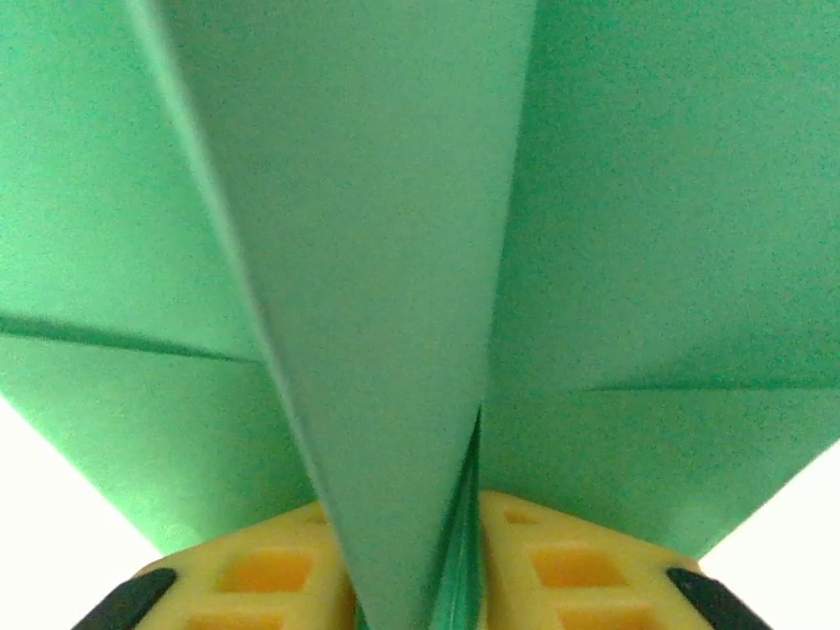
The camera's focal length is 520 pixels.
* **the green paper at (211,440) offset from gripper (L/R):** 3.3 centimeters left
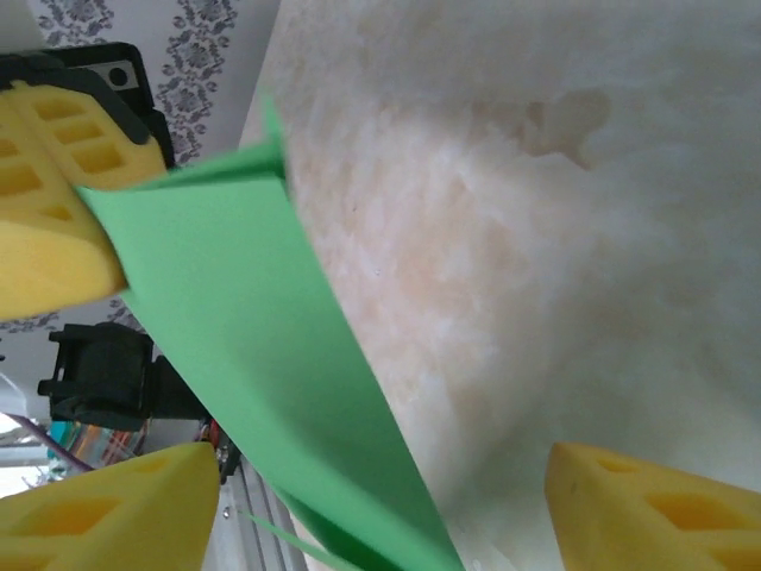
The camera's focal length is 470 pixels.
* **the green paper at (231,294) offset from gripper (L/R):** 2.4 centimeters left
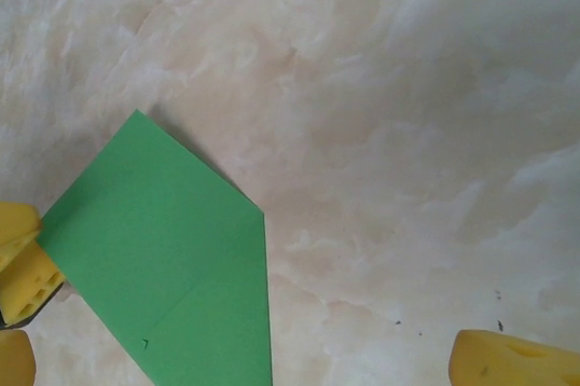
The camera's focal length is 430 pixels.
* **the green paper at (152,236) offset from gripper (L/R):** 4.6 centimeters left
